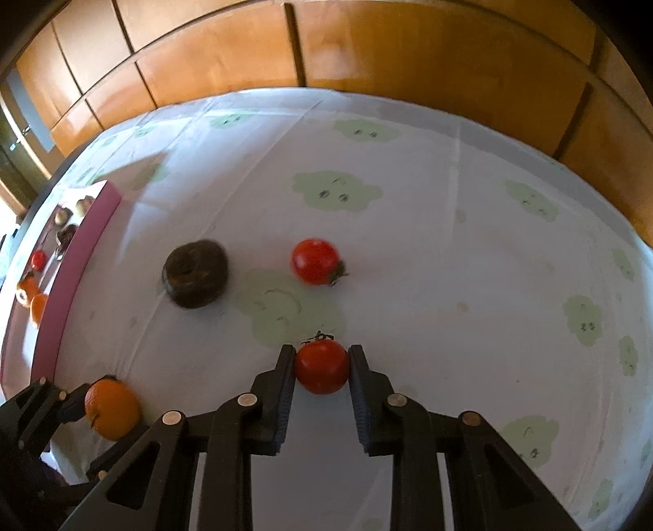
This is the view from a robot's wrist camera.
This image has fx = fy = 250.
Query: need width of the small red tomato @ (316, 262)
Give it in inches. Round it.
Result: I'd put it at 1 in.
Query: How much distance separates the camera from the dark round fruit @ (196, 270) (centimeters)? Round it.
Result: Estimated at 13 cm.
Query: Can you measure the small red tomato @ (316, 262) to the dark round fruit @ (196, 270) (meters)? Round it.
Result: I get 0.07 m.
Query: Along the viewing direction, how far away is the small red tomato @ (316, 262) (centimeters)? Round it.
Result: Somewhere near 13 cm.
